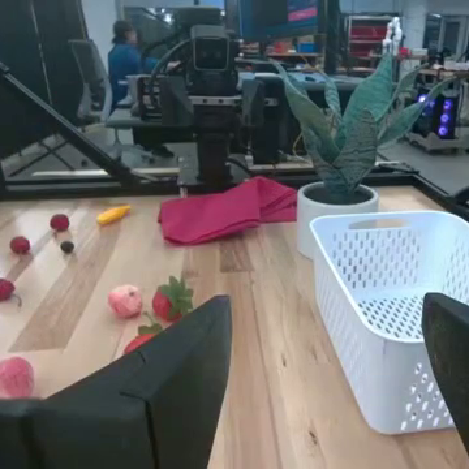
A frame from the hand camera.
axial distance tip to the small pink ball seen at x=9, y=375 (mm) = 145
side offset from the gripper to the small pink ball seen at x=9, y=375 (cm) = left 20.7
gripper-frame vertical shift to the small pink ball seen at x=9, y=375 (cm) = down 13.9
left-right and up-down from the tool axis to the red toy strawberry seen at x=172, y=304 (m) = left 0.117; down 0.139
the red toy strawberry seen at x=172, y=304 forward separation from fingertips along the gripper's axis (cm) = 24.6
